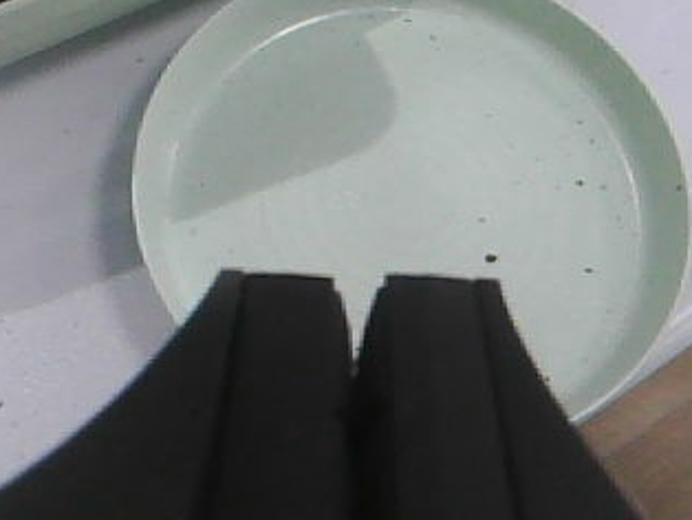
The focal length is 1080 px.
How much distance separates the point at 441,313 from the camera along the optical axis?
108 millimetres

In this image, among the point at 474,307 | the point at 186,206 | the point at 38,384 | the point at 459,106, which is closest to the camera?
the point at 474,307

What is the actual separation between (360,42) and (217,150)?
0.070m

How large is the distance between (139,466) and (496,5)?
34.1 centimetres

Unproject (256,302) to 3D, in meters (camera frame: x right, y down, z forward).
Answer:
(-0.009, 0.004, 0.109)

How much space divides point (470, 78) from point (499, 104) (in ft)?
0.048

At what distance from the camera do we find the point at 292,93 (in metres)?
0.383

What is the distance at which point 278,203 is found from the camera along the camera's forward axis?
1.199ft

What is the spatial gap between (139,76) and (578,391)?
0.609ft

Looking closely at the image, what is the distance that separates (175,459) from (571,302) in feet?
0.948

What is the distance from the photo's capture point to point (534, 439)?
0.090m

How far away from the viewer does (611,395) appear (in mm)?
334

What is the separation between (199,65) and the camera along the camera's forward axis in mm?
374

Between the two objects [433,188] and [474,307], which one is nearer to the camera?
[474,307]

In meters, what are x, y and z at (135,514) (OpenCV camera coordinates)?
(-0.014, 0.017, 0.077)

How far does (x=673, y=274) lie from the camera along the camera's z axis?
355mm

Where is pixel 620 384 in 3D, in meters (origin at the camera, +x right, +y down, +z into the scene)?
(0.083, 0.037, 0.335)

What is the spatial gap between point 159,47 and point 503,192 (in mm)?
136

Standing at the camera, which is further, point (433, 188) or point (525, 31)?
point (525, 31)

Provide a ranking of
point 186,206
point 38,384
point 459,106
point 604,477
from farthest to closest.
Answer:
point 459,106, point 186,206, point 38,384, point 604,477

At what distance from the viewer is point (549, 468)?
8.7 centimetres

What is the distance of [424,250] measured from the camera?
1.191 ft

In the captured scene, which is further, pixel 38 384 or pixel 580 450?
pixel 38 384
